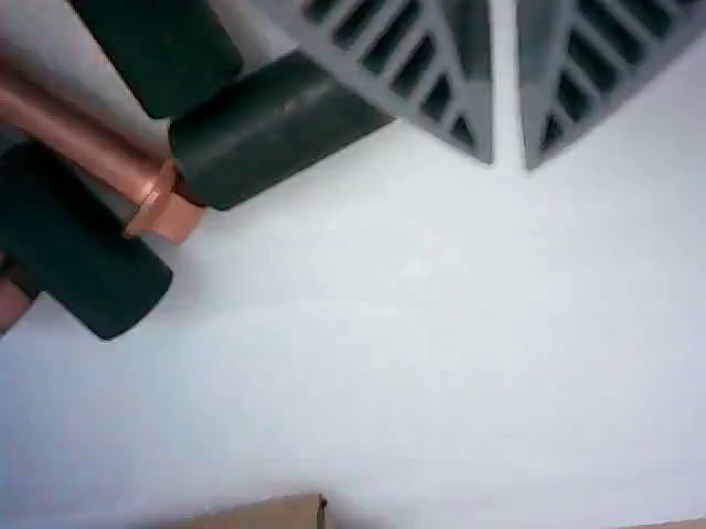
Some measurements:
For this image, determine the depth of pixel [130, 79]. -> 0.189 meters or so.
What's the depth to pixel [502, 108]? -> Depth: 0.247 meters.
